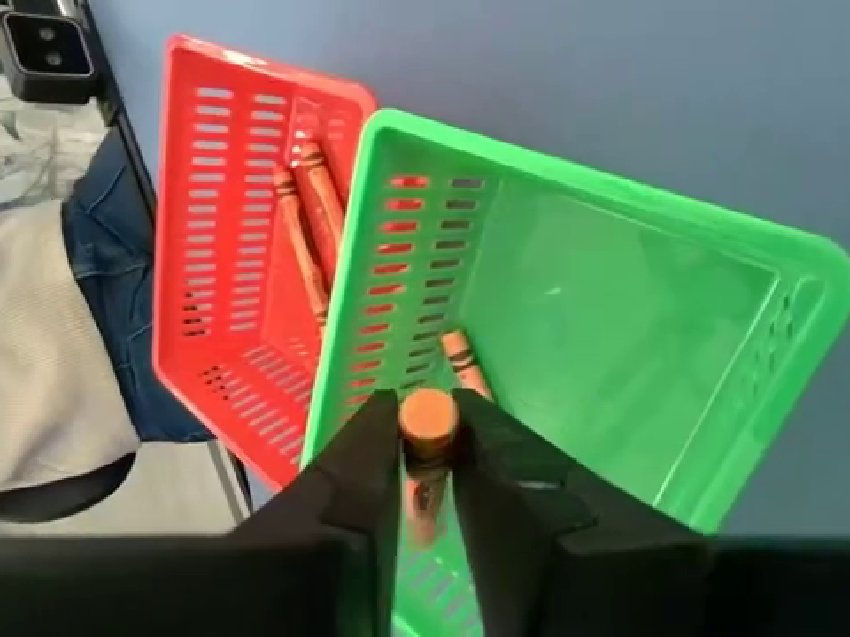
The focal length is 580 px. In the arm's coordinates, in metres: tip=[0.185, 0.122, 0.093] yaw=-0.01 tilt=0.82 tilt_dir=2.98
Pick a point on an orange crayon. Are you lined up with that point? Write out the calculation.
Orange crayon: at (431, 414)
Where the gripper would land if it went straight down: (637, 327)
Offset right in the picture: about 0.009 m, ignoring height (the point only appears left of the landing spot because of the viewpoint)
Offset up in the picture: about 0.007 m, ignoring height (the point only appears below the landing spot because of the viewpoint)
Picture right, in the arm's axes = (cos(yaw), sin(yaw)) = (cos(-0.01), sin(-0.01)) = (1.000, -0.010)
Picture up, in the arm's axes = (-sin(yaw), cos(yaw)) = (0.010, 1.000)
Move = offset right * picture right + offset up * picture up = 0.009 * (1.000, -0.010) + 0.007 * (0.010, 1.000) = (0.009, 0.007) m
Target = tip + move = (0.185, 0.122) + (0.009, 0.007) = (0.194, 0.129) m
Distance to move = sqrt(0.009^2 + 0.007^2) = 0.011 m
Lined up (within 0.02 m)? 0.011 < 0.02, so yes
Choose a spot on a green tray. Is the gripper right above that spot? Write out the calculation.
Green tray: at (650, 308)
Where the gripper would land if it went straight down: (637, 327)
Offset right in the picture: about 0.003 m
Offset up in the picture: about 0.006 m
Picture right, in the arm's axes = (cos(yaw), sin(yaw)) = (cos(-0.01), sin(-0.01)) = (1.000, -0.010)
Picture up, in the arm's axes = (-sin(yaw), cos(yaw)) = (0.010, 1.000)
Move = offset right * picture right + offset up * picture up = 0.003 * (1.000, -0.010) + 0.006 * (0.010, 1.000) = (0.003, 0.006) m
Target = tip + move = (0.185, 0.122) + (0.003, 0.006) = (0.188, 0.128) m
Distance to move = sqrt(0.003^2 + 0.006^2) = 0.007 m
Lined up (within 0.02 m)? 0.007 < 0.02, so yes
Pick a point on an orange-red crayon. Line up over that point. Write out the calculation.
Orange-red crayon: at (454, 338)
Where the gripper would land if it went straight down: (637, 327)
Offset right in the picture: about -0.061 m
Offset up in the picture: about -0.014 m
Picture right, in the arm's axes = (cos(yaw), sin(yaw)) = (cos(-0.01), sin(-0.01)) = (1.000, -0.010)
Picture up, in the arm's axes = (-sin(yaw), cos(yaw)) = (0.010, 1.000)
Move = offset right * picture right + offset up * picture up = -0.061 * (1.000, -0.010) + (-0.014) * (0.010, 1.000) = (-0.061, -0.013) m
Target = tip + move = (0.185, 0.122) + (-0.061, -0.013) = (0.124, 0.109) m
Distance to move = sqrt((-0.061)^2 + (-0.013)^2) = 0.062 m
Lined up already (within 0.02 m)? 0.062 >= 0.02, so no
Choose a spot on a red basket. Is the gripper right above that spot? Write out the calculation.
Red basket: at (238, 342)
Where the gripper would land if it went straight down: (637, 327)
Offset right in the picture: about -0.187 m
Offset up in the picture: about -0.040 m
Picture right, in the arm's axes = (cos(yaw), sin(yaw)) = (cos(-0.01), sin(-0.01)) = (1.000, -0.010)
Picture up, in the arm's axes = (-sin(yaw), cos(yaw)) = (0.010, 1.000)
Move = offset right * picture right + offset up * picture up = -0.187 * (1.000, -0.010) + (-0.040) * (0.010, 1.000) = (-0.187, -0.038) m
Target = tip + move = (0.185, 0.122) + (-0.187, -0.038) = (-0.002, 0.084) m
Distance to move = sqrt((-0.187)^2 + (-0.038)^2) = 0.191 m
Lined up (within 0.02 m)? 0.191 >= 0.02, so no
